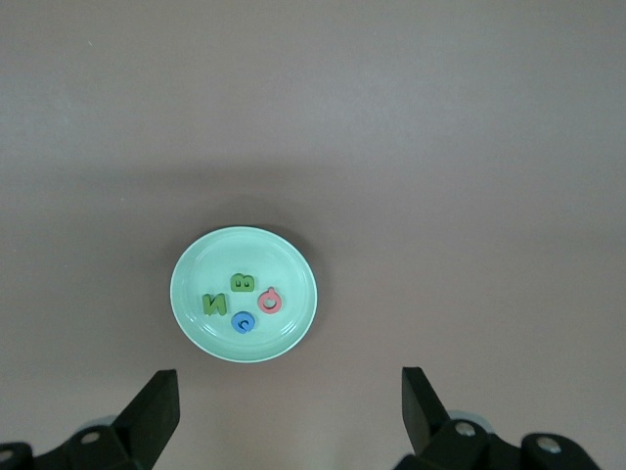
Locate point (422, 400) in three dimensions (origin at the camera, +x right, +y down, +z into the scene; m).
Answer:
(0.034, 0.053, 0.120)

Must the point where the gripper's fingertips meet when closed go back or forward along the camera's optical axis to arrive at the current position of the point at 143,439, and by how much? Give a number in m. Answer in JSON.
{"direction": "back", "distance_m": 0.046}

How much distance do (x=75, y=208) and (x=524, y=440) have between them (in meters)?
0.561

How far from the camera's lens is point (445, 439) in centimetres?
10.0

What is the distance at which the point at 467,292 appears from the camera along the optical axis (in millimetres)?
542

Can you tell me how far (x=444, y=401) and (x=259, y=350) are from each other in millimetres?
300

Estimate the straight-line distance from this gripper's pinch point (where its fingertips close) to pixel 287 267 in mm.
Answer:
362

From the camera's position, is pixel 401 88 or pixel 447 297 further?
pixel 447 297

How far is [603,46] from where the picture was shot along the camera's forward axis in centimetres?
46.4

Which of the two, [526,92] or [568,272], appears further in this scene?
[568,272]

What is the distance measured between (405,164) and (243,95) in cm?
22.6

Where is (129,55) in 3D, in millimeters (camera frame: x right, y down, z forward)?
(-227, -222, 459)

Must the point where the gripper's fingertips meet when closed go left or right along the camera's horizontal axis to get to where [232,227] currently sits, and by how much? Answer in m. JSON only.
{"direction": "left", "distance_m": 0.096}

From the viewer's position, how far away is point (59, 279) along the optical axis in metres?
0.528

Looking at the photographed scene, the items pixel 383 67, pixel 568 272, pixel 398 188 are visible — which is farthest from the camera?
pixel 568 272

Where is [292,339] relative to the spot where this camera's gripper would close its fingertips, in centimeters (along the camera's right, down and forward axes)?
(-2.0, 8.5, 36.9)

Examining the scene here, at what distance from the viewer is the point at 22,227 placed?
1.672 feet

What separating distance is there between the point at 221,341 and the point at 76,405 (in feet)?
0.854

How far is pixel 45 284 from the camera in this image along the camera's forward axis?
1.738 ft

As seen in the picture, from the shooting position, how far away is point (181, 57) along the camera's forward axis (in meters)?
0.461

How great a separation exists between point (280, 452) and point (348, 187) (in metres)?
0.437

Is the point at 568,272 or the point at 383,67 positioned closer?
the point at 383,67

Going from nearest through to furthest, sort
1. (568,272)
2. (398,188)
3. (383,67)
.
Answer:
(383,67)
(398,188)
(568,272)

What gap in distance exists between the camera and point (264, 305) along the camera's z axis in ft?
1.761

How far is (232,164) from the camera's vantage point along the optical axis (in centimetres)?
49.3

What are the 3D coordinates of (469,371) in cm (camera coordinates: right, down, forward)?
(23.5, 20.6, 57.4)

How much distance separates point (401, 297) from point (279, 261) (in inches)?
7.16
